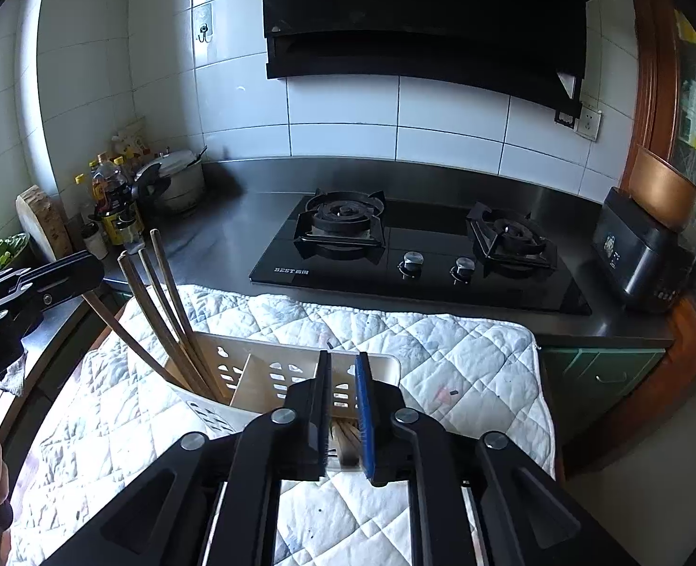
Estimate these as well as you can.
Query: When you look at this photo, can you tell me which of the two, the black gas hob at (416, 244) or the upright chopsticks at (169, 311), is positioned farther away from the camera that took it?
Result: the black gas hob
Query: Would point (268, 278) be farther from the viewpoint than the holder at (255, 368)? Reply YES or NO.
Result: YES
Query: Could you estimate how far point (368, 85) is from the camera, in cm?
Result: around 69.2 cm
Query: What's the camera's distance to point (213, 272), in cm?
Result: around 58.4 cm
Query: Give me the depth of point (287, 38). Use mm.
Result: around 577 mm
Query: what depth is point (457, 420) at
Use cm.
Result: around 31.4 cm
